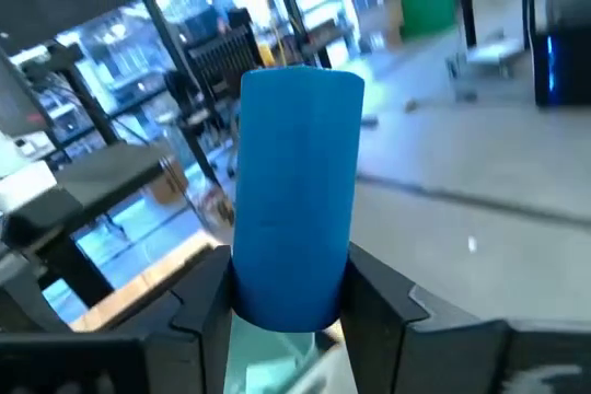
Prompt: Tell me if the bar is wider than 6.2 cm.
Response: no

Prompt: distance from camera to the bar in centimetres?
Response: 8.0

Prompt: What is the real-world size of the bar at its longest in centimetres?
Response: 6.3

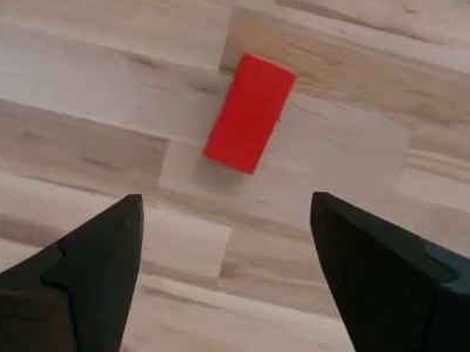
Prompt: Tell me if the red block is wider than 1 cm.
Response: yes

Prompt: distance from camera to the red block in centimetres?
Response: 20.5

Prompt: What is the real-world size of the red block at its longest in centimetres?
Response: 6.1

